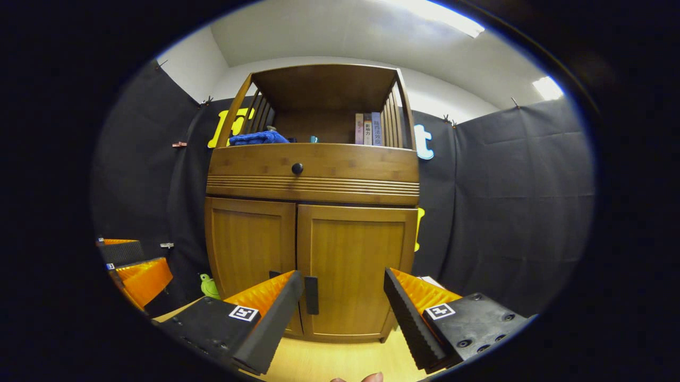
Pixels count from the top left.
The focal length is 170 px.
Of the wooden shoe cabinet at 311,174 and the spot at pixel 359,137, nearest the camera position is the wooden shoe cabinet at 311,174.
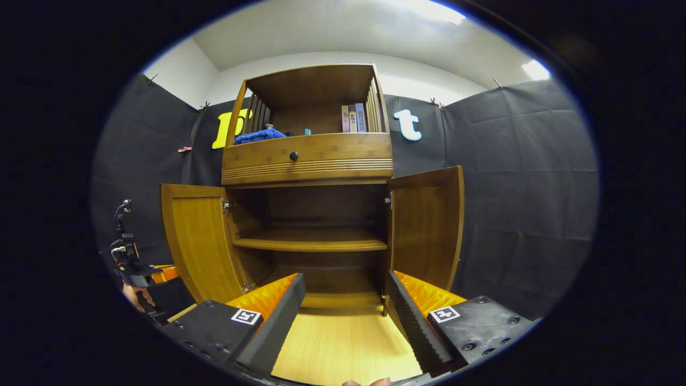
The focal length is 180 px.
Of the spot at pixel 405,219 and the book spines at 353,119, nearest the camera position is the spot at pixel 405,219.
